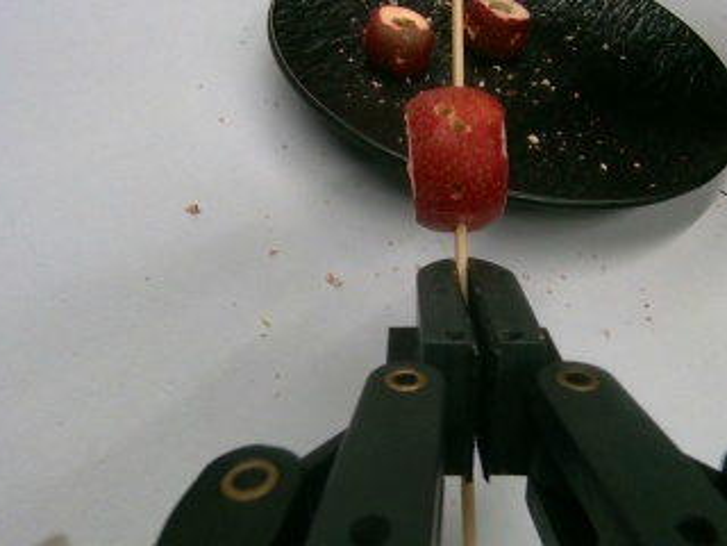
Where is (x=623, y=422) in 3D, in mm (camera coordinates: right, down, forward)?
(32, 18, 58)

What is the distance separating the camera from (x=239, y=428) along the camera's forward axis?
0.129 metres

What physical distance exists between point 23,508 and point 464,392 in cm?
10.4

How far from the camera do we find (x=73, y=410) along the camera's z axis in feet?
0.424

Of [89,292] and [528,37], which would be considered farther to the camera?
[528,37]

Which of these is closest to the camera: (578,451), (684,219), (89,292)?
(578,451)

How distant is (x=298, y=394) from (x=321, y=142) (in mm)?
104

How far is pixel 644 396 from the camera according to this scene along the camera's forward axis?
0.458 feet

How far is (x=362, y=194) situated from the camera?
180mm

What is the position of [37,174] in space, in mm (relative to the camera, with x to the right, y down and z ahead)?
(-109, -33, 176)

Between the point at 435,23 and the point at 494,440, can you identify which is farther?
the point at 435,23

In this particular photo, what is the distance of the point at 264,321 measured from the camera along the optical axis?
14.7 centimetres

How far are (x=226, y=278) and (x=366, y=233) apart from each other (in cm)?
4.8

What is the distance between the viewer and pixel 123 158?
0.183m

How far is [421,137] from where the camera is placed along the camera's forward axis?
92mm

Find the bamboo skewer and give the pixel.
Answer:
[457,46]

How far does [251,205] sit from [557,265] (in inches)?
4.26

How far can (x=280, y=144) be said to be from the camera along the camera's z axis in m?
0.193
